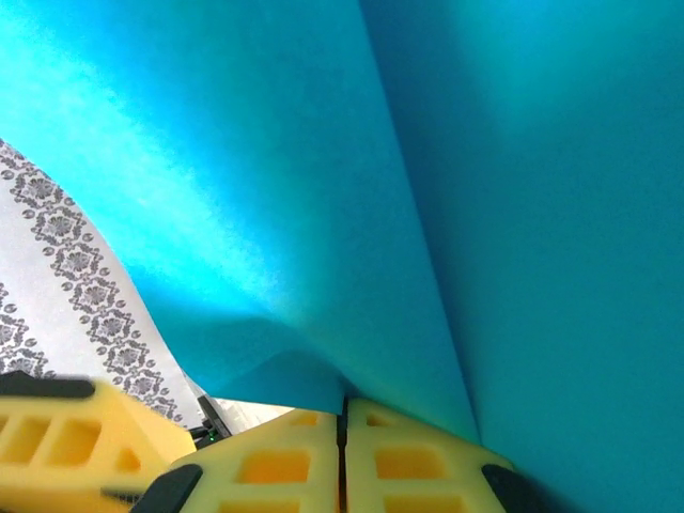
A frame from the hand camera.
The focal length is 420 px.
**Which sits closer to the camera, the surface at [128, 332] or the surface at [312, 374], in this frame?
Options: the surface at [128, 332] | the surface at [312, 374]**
the surface at [312, 374]

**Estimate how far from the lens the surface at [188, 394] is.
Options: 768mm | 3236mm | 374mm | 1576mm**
768mm

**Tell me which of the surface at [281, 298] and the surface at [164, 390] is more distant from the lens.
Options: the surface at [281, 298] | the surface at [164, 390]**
the surface at [164, 390]

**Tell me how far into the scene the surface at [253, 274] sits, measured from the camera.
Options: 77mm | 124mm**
77mm

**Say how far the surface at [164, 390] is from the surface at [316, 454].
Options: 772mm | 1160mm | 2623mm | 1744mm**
772mm

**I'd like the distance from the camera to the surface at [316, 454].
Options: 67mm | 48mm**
67mm

